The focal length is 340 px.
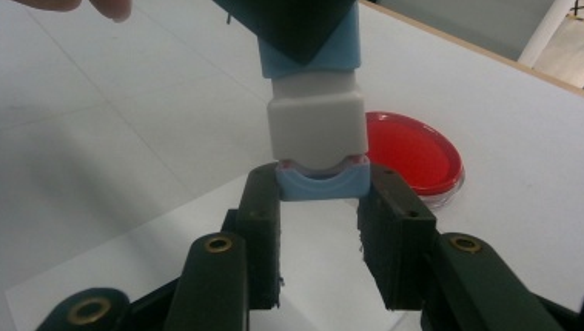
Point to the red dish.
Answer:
[419,153]

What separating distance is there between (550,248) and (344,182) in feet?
0.544

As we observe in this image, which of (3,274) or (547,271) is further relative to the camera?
(547,271)

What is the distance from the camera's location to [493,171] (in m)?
0.228

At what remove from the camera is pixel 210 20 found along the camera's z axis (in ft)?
1.167

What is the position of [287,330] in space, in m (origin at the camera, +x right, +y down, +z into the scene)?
(-0.002, 0.064, 0.128)

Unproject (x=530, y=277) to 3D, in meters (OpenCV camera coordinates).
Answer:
(0.119, 0.056, 0.165)

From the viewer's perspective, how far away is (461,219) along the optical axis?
188 mm

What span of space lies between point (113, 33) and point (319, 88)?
299 millimetres

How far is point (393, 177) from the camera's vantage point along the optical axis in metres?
0.092

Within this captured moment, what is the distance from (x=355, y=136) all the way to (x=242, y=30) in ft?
1.005

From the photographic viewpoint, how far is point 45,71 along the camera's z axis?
241 millimetres

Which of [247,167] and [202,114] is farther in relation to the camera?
[202,114]

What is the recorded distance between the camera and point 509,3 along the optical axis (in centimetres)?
139.1

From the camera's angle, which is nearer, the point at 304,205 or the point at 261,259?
the point at 261,259

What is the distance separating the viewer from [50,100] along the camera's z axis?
8.52 inches

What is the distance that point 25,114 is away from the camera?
20.3cm

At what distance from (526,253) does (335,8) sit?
17.6cm
